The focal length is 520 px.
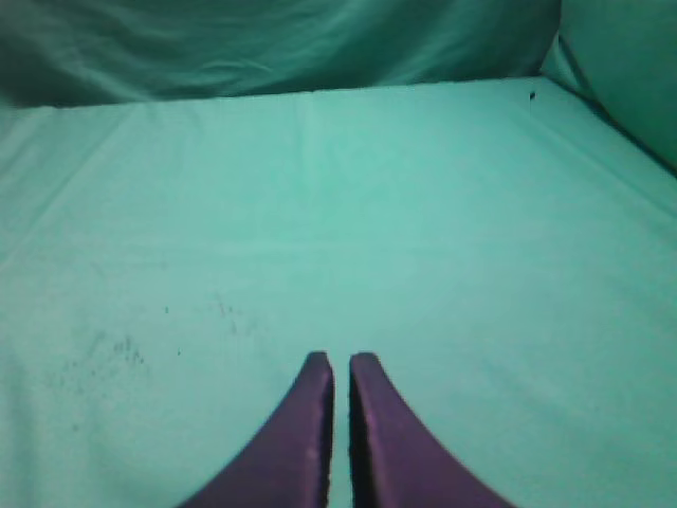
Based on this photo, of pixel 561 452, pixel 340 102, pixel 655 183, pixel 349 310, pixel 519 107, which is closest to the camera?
pixel 561 452

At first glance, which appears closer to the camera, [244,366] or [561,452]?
[561,452]

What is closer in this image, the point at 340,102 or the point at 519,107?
the point at 519,107

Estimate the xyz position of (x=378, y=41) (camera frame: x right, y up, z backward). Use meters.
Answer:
(0.049, 0.252, -0.681)

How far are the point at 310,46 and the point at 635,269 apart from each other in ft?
1.619

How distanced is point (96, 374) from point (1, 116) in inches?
21.52

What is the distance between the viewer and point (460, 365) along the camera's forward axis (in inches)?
11.60

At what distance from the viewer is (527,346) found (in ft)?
0.992

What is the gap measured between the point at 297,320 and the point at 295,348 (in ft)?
0.081

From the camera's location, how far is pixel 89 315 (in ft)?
1.163

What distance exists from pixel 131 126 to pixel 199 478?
48.8 cm

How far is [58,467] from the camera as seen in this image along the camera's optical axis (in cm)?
26.1

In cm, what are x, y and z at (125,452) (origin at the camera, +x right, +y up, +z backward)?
(-10.9, -11.0, -26.6)

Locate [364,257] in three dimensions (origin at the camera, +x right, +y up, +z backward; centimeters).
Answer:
(1.7, -1.7, -38.4)

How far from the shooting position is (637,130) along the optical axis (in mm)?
497

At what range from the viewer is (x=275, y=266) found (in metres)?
0.384

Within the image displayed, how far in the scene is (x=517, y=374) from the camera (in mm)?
287

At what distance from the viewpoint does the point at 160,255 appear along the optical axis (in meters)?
0.405

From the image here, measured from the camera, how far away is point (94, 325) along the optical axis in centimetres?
34.6

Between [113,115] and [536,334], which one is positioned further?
[113,115]

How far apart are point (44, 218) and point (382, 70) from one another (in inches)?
17.63

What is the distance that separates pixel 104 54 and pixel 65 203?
1.060 feet

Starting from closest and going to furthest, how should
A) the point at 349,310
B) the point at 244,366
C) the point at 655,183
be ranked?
the point at 244,366 < the point at 349,310 < the point at 655,183
